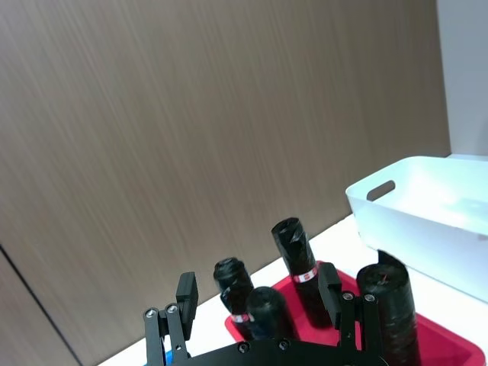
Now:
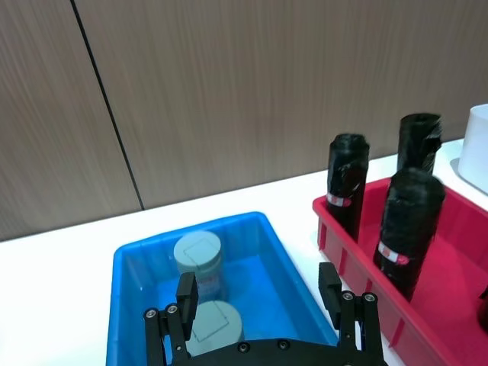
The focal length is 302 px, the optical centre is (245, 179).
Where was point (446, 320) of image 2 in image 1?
out of view
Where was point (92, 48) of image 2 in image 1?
[4, 243]
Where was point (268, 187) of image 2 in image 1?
[204, 308]
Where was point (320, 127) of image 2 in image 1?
[234, 239]
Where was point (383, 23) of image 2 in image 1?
[253, 146]
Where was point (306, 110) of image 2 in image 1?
[215, 230]
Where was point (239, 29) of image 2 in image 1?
[132, 189]
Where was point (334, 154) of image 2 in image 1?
[218, 282]
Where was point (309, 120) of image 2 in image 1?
[222, 236]
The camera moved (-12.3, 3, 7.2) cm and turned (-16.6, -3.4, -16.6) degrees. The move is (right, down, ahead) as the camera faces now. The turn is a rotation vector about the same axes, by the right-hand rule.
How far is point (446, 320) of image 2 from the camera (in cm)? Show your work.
Same point in image 1: out of view, so can't triangulate
Estimated depth ≈ 30.1 cm
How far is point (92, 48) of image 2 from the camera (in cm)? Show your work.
Same point in image 1: (4, 243)
Lens distortion: small
With the camera's turn undone = (4, 243) rotated by (16.6, 3.4, 16.6) degrees = (33, 88)
Shift in x = 33 - 92 = -59 px
Pixels from centre = 33 - 245 = -212 px
Depth = (focal length * move right - pixels from centre * move ahead) / shift = (302 * (-12.3) - (-212) * 7.2) / (-59) = (-3714.6 - (-1526.4)) / (-59) = -2188.2 / (-59) = 37.1 cm
